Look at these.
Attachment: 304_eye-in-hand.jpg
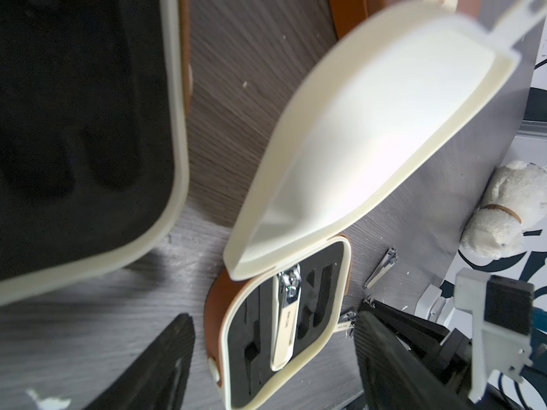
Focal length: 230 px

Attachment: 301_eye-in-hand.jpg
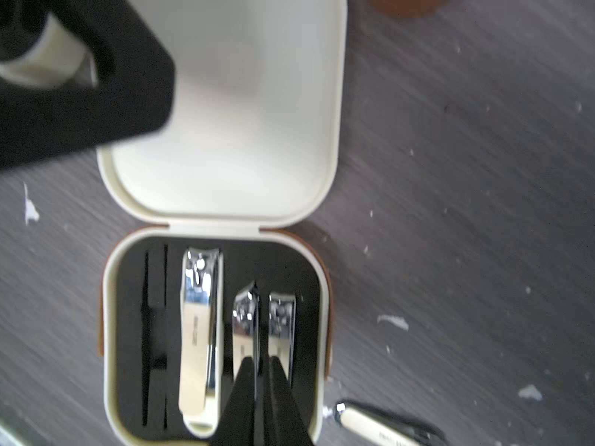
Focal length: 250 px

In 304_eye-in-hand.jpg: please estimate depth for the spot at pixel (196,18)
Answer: 7.7 cm
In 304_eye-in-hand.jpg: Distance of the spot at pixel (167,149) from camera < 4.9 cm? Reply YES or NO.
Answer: NO
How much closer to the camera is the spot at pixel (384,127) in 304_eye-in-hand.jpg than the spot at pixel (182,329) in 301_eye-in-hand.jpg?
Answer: 2.8 cm
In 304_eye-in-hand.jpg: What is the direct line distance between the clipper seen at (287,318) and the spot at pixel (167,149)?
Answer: 11.8 cm
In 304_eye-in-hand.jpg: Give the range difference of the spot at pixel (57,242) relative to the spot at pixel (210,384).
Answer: -8.7 cm
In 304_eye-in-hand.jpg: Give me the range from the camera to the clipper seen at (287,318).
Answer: 14.4 cm
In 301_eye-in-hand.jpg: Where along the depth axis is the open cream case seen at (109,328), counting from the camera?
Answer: 11.1 cm
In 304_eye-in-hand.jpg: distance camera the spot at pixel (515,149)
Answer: 65.9 cm
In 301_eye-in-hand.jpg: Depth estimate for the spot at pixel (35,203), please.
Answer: 11.9 cm
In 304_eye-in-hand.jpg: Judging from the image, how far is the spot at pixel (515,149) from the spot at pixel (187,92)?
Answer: 93.5 cm
